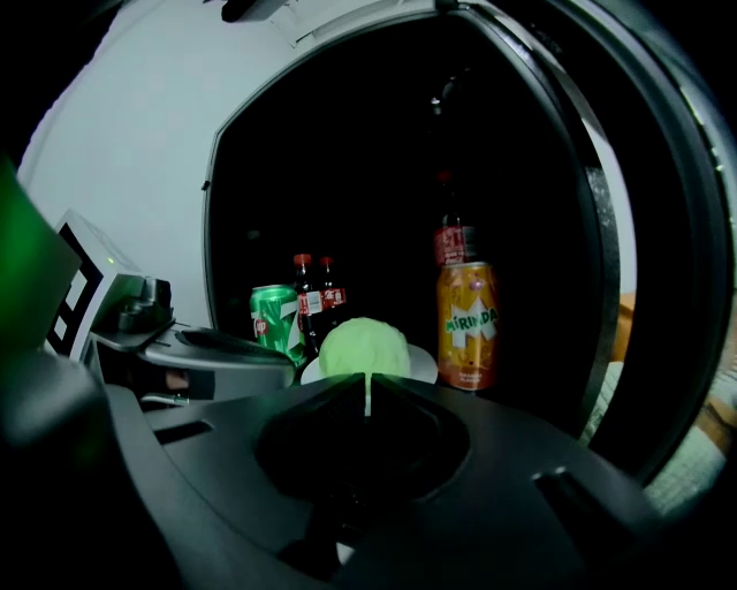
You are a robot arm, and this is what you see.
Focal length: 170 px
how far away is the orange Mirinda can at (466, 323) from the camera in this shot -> 5.0 in
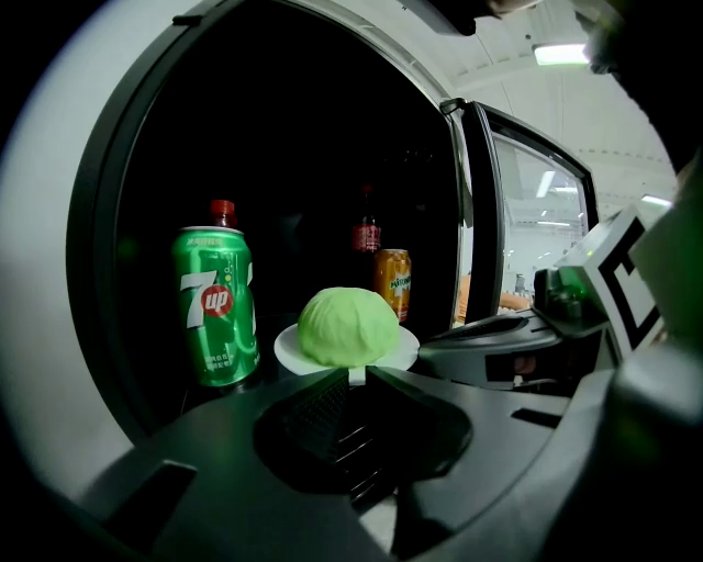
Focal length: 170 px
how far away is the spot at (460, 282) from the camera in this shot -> 9.2 in
